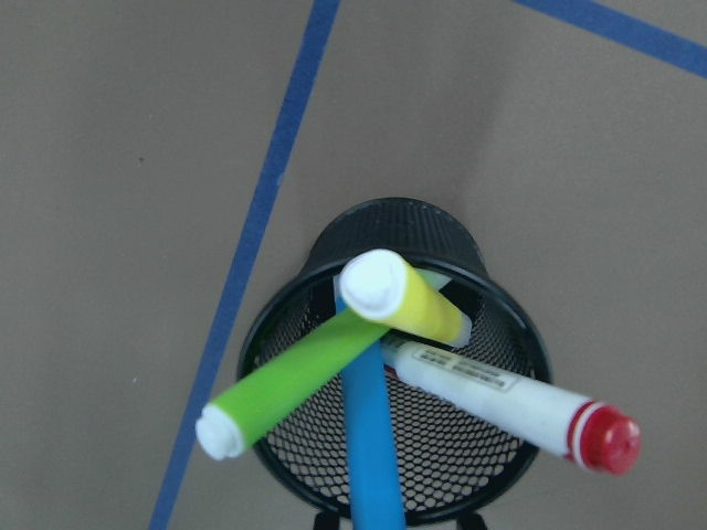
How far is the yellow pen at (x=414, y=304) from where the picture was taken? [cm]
Approximately 12 cm.
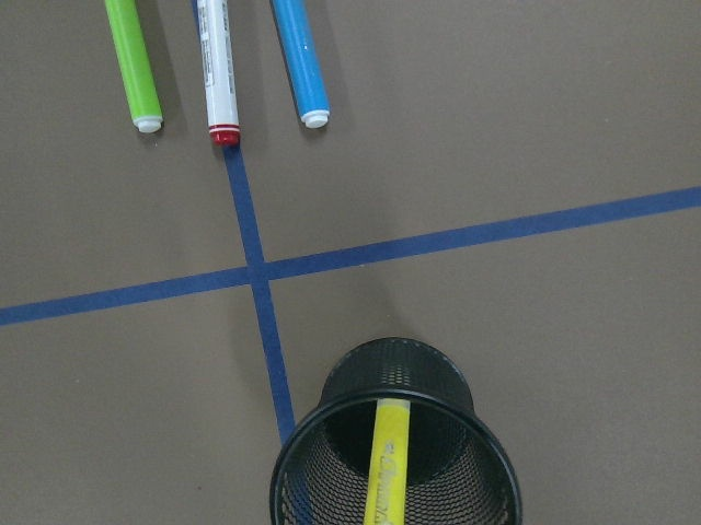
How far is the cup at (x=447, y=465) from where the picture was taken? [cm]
Approximately 26 cm.
